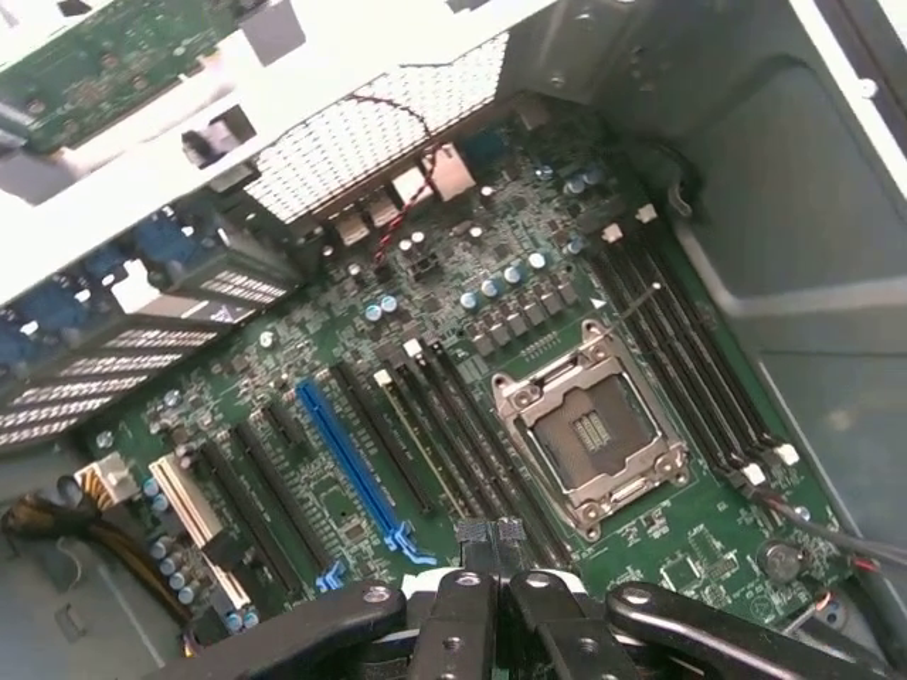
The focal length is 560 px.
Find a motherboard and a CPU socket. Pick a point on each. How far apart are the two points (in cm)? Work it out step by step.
Motherboard: at (533, 361), depth ≈ 29.6 cm
CPU socket: at (587, 421), depth ≈ 29.6 cm
Offset in the image plane ≈ 4.3 cm
Depth offset = 29.6 - 29.6 = 0.0 cm
Straight-line distance = √(offset in the image plane² + depth offset²) = √(4.3² + 0.0²) = 4.3 cm
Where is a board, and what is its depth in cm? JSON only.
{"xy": [690, 537], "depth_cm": 29.9}
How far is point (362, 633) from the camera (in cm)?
9.2
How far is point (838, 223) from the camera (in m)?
0.195
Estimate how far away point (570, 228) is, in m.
0.297
